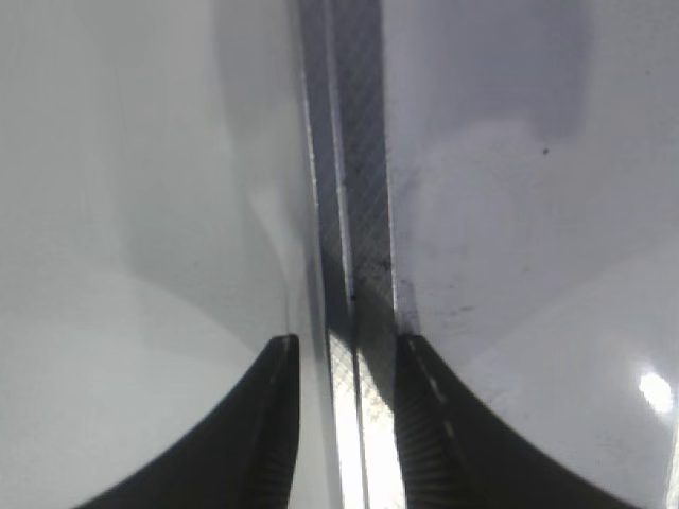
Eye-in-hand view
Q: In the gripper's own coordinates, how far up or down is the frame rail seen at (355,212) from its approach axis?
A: Up: 3.8 centimeters.
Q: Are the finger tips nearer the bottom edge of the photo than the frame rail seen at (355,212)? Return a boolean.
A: True.
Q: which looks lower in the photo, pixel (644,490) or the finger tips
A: Pixel (644,490).
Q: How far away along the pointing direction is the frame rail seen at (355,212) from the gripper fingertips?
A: Approx. 1.5 centimeters.
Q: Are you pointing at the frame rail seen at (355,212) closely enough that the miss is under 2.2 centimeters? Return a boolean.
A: False
